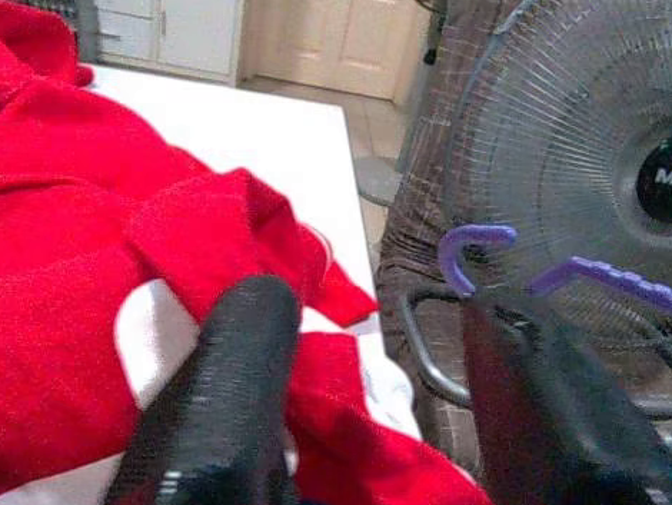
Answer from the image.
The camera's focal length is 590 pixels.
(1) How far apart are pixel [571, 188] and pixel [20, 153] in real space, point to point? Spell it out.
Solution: five hundred thirty-six millimetres
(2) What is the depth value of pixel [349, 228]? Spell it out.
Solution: four hundred fourteen millimetres
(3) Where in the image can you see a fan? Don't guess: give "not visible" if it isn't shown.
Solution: [646, 149]
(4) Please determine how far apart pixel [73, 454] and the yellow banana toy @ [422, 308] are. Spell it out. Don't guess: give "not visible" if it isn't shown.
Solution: not visible
